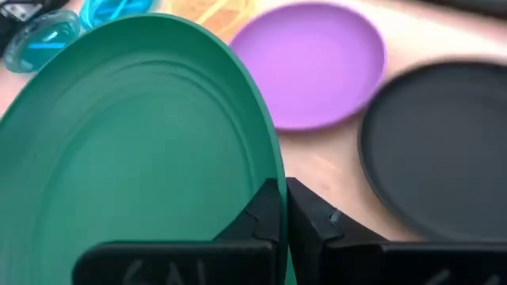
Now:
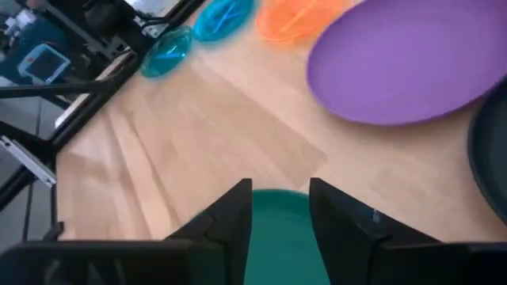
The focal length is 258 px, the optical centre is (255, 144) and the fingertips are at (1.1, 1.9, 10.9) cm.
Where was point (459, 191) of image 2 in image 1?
[354, 185]
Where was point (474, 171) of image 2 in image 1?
[363, 168]
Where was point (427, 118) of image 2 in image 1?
[329, 121]
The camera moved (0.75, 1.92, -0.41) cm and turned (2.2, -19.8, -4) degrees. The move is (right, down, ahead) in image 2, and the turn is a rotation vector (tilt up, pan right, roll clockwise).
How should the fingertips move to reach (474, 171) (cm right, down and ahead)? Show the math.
Match in image 1: (363, 168)
Lens distortion: small
Corrected for the turn = (363, 168) rotated by (-2.2, 19.8, 4) degrees = (489, 199)
Shift in y = 199 - 171 = 28 px
Pixels from centre = 199 - 144 = 55 px
Depth = (focal length * move down - pixels from centre * move ahead) / shift = (258 * 1.92 - 55 * (-0.41)) / 28 = (495.36 - (-22.55)) / 28 = 517.91 / 28 = 18.5 cm
Right of the camera: about 15.9 cm
Down from the camera: about 2.0 cm
Offset = (right, down, depth) - fingertips = (15.9, 2.0, 18.5) - (1.1, 1.9, 10.9) = (14.8, 0.1, 7.6) cm
Between the fingers? no
